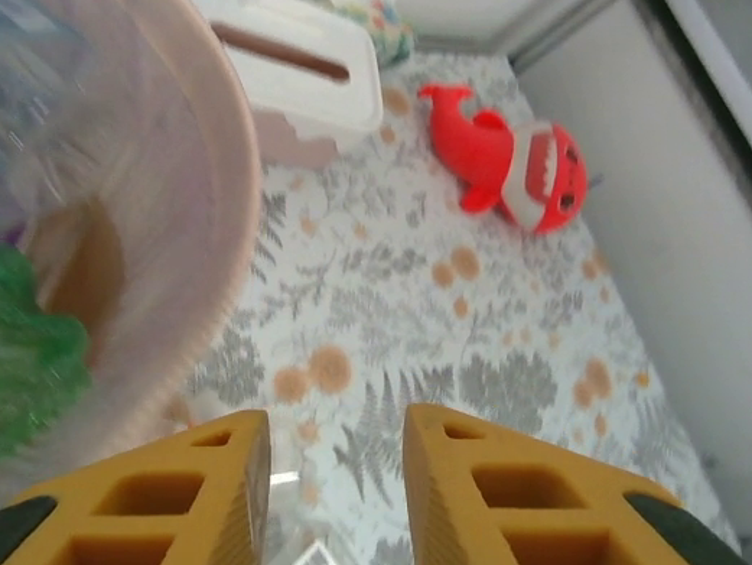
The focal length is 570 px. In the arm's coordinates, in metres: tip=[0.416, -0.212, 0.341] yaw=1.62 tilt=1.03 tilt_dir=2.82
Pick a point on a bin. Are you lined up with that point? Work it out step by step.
Bin: pixel (202, 214)
Going straight down, the gripper lands at: (64, 496)
Gap right in the picture ~ -0.013 m, after correcting for the viewing angle (in raw pixels, the point is right of the landing spot)
Gap up in the picture ~ 0.060 m
Picture right, in the arm's axes = (cos(yaw), sin(yaw)) = (cos(1.62), sin(1.62)) = (-0.049, 0.999)
Picture up, in the arm's axes = (-sin(yaw), cos(yaw)) = (-0.999, -0.049)
Move = gap right * picture right + gap up * picture up = -0.013 * (-0.049, 0.999) + 0.060 * (-0.999, -0.049) = (-0.059, -0.016) m
New position = tip + move = (0.416, -0.212) + (-0.059, -0.016) = (0.357, -0.228) m
Length of the move = sqrt((-0.059)**2 + (-0.016)**2) = 0.061 m
Lined up (within 0.02 m)? 0.061 >= 0.02, so no
